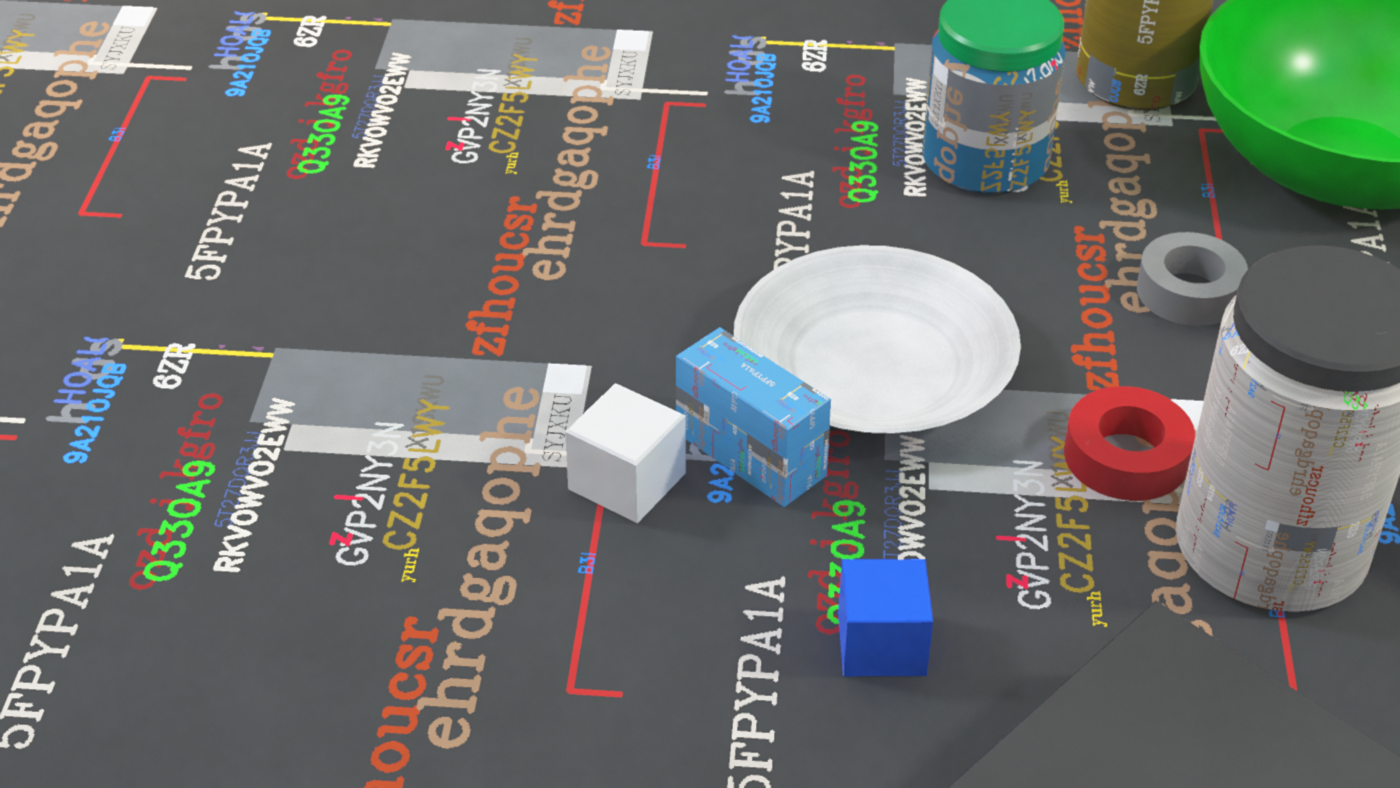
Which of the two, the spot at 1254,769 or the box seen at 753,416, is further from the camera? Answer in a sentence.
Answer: The box seen at 753,416 is the farther one.
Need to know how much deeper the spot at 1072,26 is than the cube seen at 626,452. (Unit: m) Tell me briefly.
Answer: By about 0.342m.
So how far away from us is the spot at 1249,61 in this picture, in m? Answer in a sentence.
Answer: Its depth is about 1.215m.
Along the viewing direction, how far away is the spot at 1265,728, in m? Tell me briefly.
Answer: Roughly 0.824m from the viewpoint.
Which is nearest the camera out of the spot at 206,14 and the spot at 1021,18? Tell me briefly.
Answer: Going with the spot at 1021,18.
